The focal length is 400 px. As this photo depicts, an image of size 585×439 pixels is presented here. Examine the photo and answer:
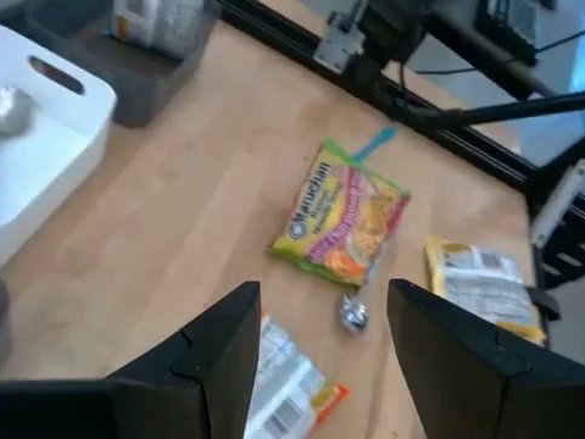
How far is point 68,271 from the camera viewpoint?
1.111 feet

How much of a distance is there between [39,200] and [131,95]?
0.150 metres

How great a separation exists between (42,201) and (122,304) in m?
0.108

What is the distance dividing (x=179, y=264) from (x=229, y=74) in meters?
0.309

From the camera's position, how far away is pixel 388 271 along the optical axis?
0.484m

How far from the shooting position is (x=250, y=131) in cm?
51.8

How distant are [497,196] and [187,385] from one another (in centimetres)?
71.6

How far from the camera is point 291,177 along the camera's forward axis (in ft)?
1.650

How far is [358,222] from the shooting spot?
1.427 feet

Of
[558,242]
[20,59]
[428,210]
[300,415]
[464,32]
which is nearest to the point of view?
[300,415]

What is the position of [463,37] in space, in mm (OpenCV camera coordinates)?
(362, -385, 840)

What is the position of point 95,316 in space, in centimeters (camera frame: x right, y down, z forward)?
(-16.7, 8.2, 32.8)

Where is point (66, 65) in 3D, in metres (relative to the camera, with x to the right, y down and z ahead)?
(-0.208, -0.142, 0.357)

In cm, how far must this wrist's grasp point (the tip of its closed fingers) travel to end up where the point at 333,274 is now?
32.1

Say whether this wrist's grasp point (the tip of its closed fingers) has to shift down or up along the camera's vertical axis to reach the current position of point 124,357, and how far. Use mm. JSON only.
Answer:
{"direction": "down", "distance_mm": 94}

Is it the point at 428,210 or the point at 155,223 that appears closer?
the point at 155,223

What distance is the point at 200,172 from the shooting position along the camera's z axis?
45.1cm

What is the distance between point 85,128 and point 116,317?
199mm

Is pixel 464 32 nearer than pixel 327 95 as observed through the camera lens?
No

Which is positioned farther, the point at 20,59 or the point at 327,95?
the point at 327,95

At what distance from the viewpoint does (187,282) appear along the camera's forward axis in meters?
0.376

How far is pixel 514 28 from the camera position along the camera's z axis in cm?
83.8

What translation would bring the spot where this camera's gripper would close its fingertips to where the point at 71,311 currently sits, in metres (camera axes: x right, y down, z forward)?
(-0.192, 0.057, 0.213)

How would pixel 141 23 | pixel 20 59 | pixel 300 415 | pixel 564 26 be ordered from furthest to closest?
pixel 564 26 > pixel 141 23 > pixel 20 59 > pixel 300 415

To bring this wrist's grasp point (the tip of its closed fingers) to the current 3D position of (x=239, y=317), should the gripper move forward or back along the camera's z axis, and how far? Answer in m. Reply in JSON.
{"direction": "back", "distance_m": 0.029}

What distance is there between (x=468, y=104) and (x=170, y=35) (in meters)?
0.584

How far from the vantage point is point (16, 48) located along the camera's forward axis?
35.6 centimetres
